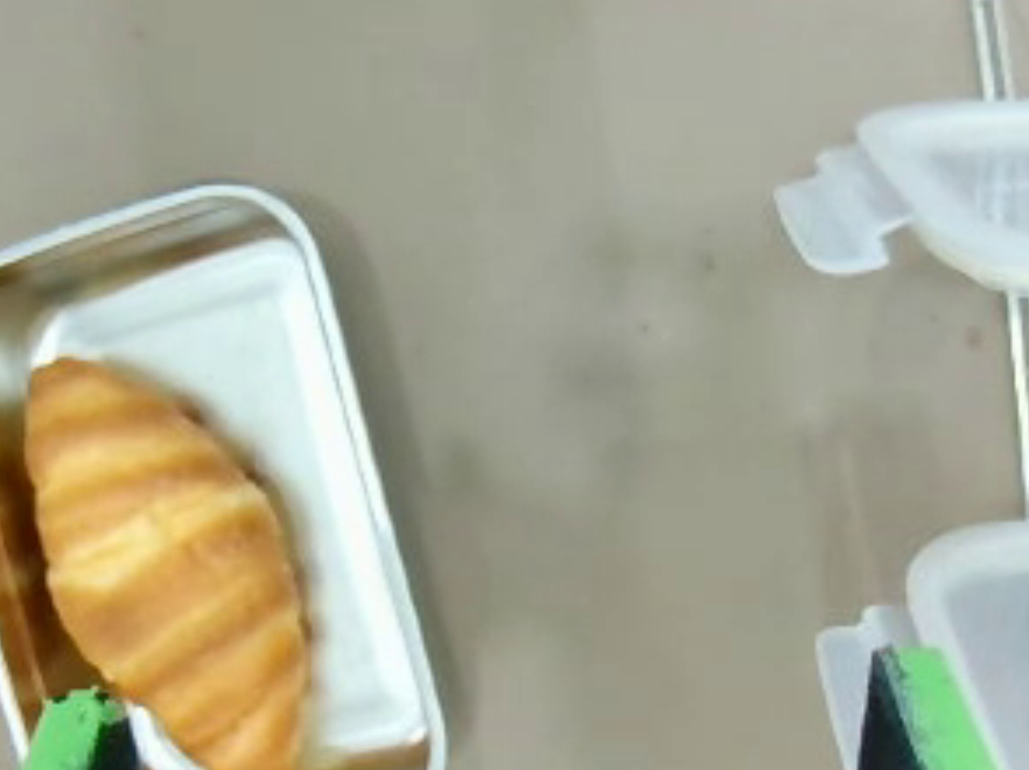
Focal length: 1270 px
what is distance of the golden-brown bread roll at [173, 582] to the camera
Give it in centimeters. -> 34.6 centimeters or so.
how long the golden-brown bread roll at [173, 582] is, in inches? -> I'd guess 4.6 inches.
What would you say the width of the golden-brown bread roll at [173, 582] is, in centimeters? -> About 7.1 centimeters.
